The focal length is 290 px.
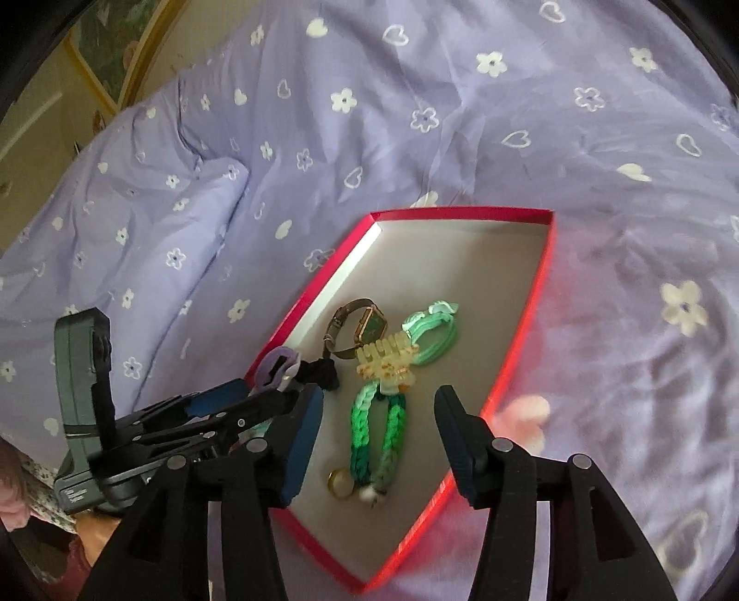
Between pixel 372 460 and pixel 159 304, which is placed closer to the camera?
pixel 372 460

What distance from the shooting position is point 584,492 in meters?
0.050

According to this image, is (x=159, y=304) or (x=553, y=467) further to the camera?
(x=159, y=304)

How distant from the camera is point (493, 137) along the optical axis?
0.279 metres

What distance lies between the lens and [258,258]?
436 millimetres

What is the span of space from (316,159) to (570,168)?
407mm

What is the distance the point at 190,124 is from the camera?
512 millimetres

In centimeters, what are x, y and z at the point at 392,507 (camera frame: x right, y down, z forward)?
(1.1, 11.6, 14.5)

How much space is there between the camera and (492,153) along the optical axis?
0.274 m

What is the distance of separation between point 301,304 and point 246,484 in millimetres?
237

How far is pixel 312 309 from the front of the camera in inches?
11.57

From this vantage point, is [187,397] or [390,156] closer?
[187,397]

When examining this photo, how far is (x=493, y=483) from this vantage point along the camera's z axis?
6.7 centimetres

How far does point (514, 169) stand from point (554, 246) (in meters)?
0.114

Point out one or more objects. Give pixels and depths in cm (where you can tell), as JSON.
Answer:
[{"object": "white bead", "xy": [370, 493], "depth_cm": 14.4}, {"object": "small gold ring", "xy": [341, 483]}]

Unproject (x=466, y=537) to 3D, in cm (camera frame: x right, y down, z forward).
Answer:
(4.8, 11.6, 11.1)

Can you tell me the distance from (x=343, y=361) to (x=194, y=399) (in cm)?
13.2

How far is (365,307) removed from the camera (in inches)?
10.50
